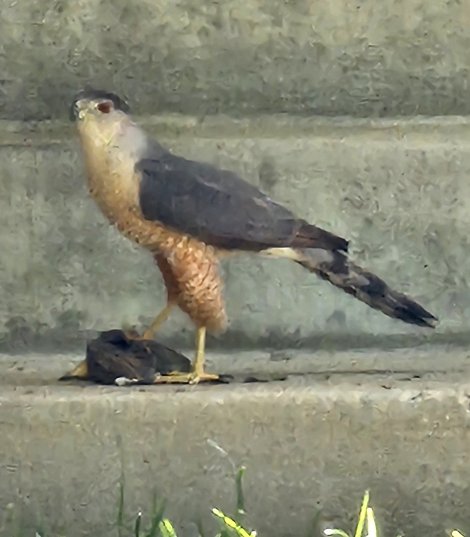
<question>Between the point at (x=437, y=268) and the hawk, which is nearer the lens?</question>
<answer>the hawk</answer>
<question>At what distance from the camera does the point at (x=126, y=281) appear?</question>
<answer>1.22 meters</answer>
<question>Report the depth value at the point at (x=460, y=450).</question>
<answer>1.05 meters</answer>
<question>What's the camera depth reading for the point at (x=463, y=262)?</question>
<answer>1.25 meters</answer>
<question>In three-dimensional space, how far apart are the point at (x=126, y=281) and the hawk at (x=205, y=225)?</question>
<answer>0.21 meters</answer>
